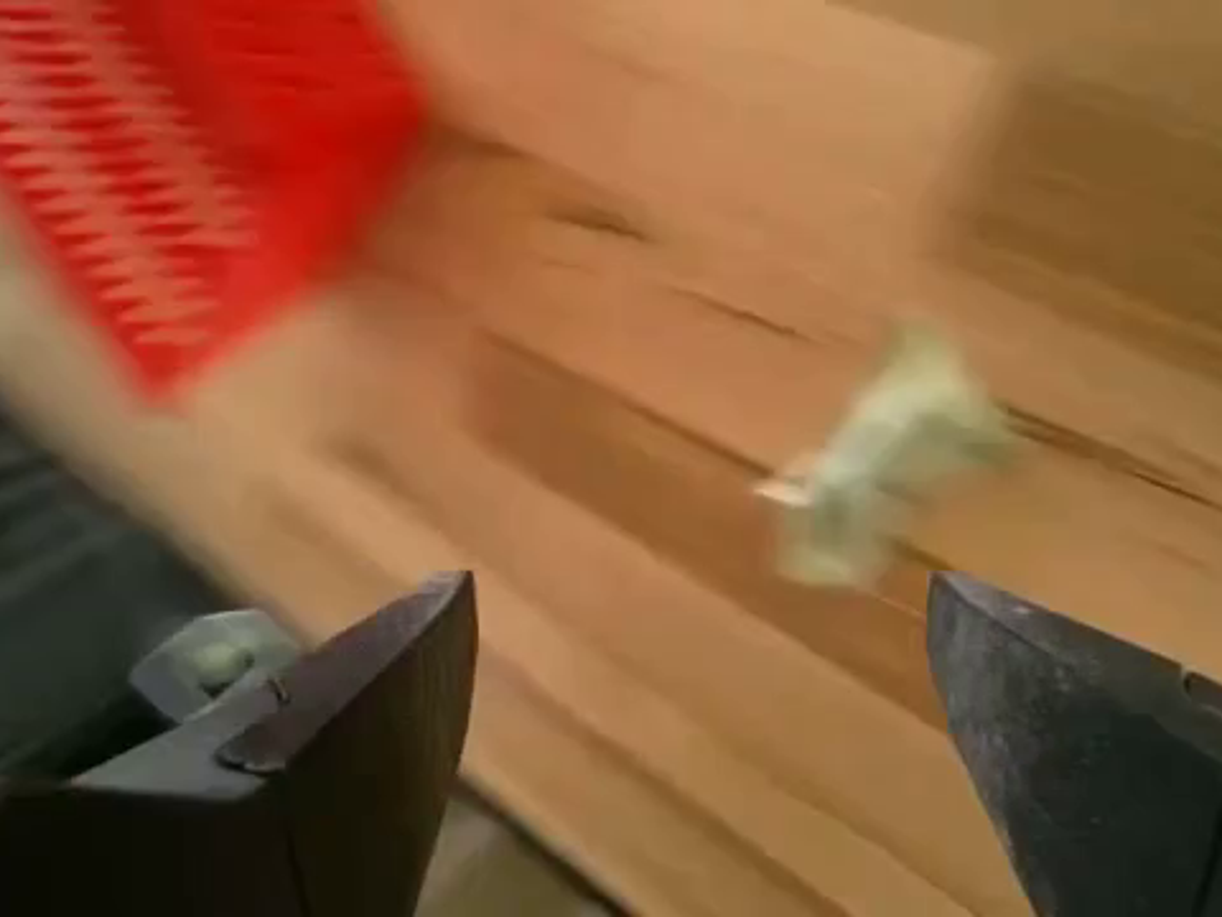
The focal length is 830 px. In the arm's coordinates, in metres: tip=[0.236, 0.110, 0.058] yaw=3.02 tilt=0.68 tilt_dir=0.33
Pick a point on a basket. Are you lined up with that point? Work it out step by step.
Basket: at (164, 154)
Going straight down, the gripper lands at: (914, 378)
Offset right in the image ≈ -0.216 m
Offset up in the image ≈ 0.011 m
Image right, in the arm's axes = (cos(yaw), sin(yaw)) = (cos(3.02), sin(3.02)) = (-0.993, 0.121)
Image up, in the arm's axes = (-sin(yaw), cos(yaw)) = (-0.121, -0.993)
Move = offset right · image right + offset up · image up = -0.216 · (-0.993, 0.121) + 0.011 · (-0.121, -0.993) = (0.213, -0.037) m
Goal = tip + move = (0.236, 0.110) + (0.213, -0.037) = (0.449, 0.073) m
Distance to move = √(0.213² + (-0.037)²) = 0.216 m
Lined up (within 0.02 m)? 0.216 ≥ 0.02, so no
